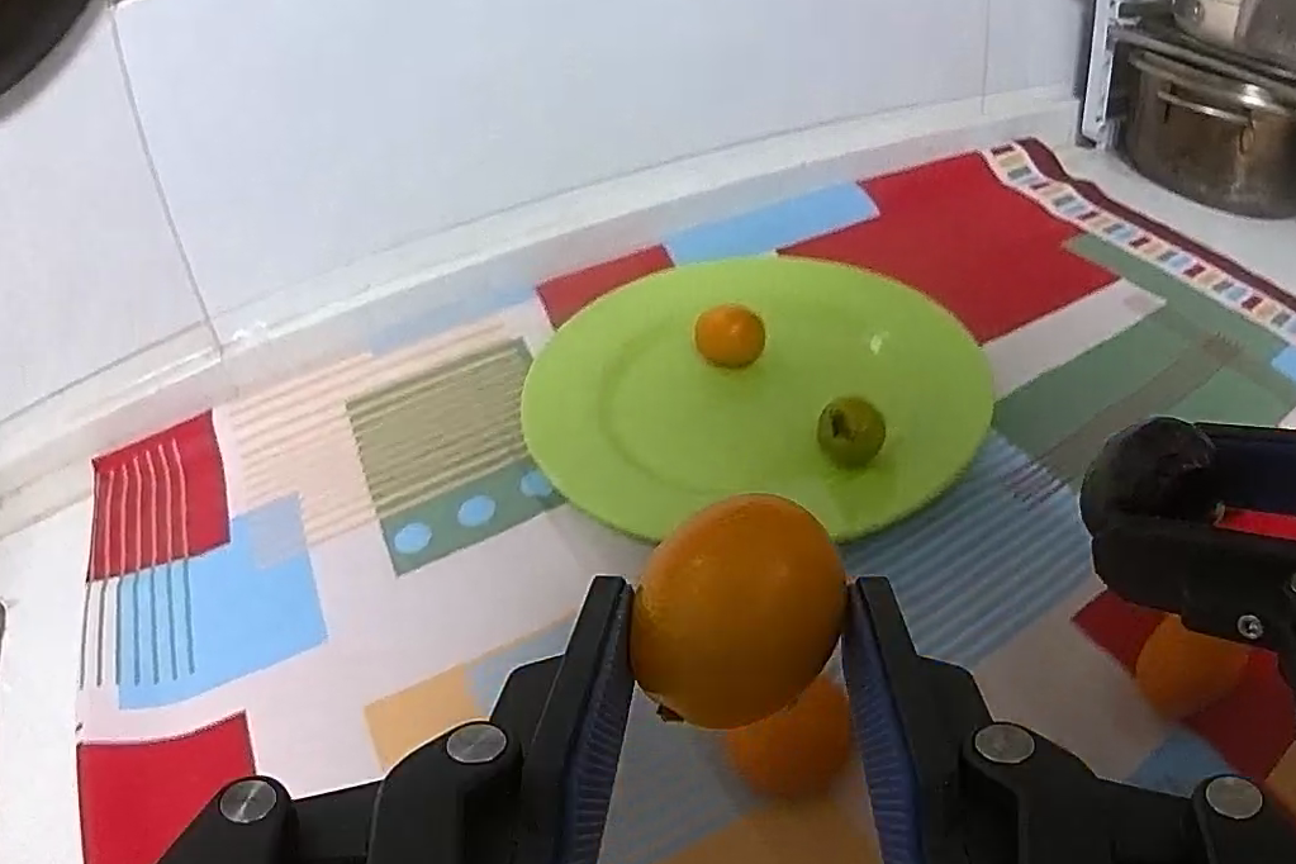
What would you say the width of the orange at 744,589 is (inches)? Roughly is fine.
1 in
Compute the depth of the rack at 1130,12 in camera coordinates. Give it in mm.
565 mm
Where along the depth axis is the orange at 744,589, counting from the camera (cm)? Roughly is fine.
10 cm
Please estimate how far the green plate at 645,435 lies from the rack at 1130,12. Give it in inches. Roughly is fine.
23 in
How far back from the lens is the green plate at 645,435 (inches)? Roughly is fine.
14 in
